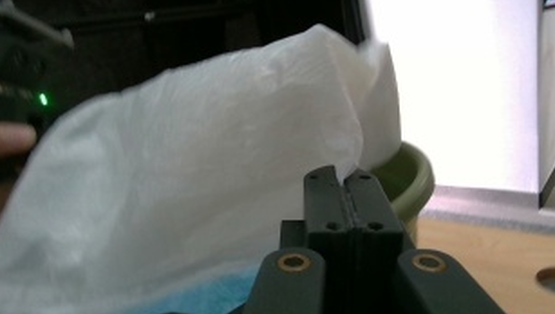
Find the distance between the spot at column 404, row 210 and the camera.
[A] 0.358 m [B] 0.125 m [C] 0.252 m [D] 0.178 m

D

So how far away from us is the spot at column 96, row 188 in this picture?
[A] 0.342 m [B] 0.046 m [C] 0.175 m [D] 0.090 m

C

Find the distance between the spot at column 4, row 159 and the spot at column 329, row 166.
[A] 0.073 m [B] 0.223 m [C] 0.127 m [D] 0.041 m

B

Tell me how far into the scene the spot at column 98, row 298 sits, measured from the camera.
[A] 0.077 m [B] 0.154 m

B

What distance is there between the spot at column 98, row 298 and the spot at column 46, row 248?
[A] 0.036 m [B] 0.017 m

A

